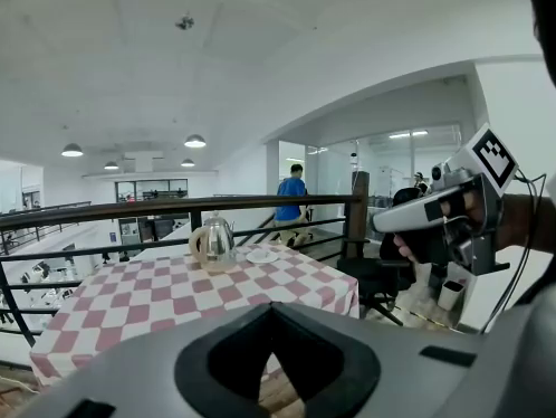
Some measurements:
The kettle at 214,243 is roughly 7 inches across.
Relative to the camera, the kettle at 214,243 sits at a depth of 26 inches.
